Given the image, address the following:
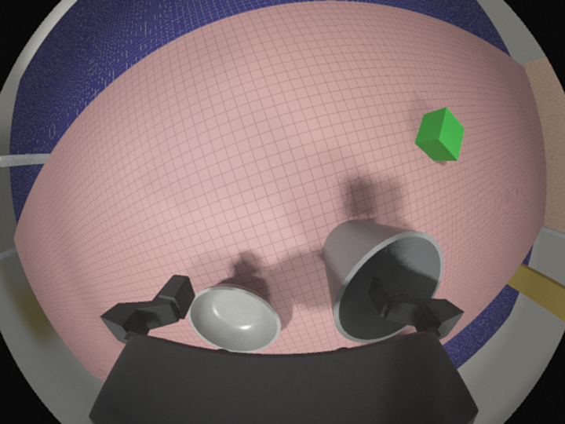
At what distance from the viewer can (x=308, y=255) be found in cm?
16.4

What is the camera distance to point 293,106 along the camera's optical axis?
139 millimetres

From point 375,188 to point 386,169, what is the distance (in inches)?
0.80

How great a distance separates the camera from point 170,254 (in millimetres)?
160

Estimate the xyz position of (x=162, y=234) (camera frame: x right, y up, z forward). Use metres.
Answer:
(-0.115, -0.021, 0.155)

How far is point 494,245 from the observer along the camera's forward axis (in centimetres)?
18.1

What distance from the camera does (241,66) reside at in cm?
12.9

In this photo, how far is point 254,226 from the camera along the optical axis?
6.19 inches

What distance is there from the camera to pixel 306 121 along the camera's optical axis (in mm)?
142

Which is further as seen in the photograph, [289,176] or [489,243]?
[489,243]

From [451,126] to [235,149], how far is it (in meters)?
0.195

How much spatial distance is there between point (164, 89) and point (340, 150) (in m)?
0.173

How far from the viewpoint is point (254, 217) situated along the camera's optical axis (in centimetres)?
15.6

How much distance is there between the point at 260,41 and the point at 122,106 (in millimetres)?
156

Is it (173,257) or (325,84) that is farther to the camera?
(173,257)

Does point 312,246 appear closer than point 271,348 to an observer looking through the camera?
Yes

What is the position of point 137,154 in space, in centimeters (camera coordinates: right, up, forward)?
(-13.9, 5.5, 14.0)
